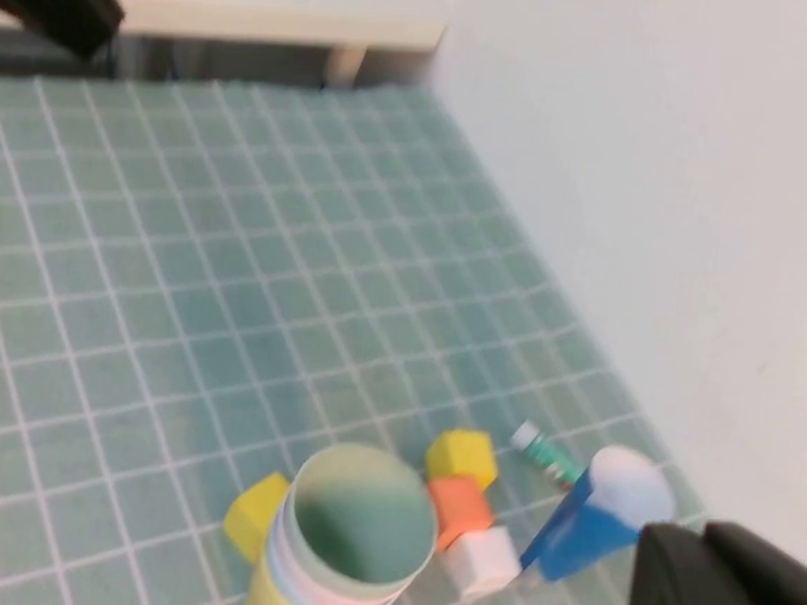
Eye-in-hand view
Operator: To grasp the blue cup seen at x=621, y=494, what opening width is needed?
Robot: 5 centimetres
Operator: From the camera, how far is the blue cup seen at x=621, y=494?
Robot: 52 centimetres
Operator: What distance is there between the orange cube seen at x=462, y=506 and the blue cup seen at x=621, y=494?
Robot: 10 centimetres
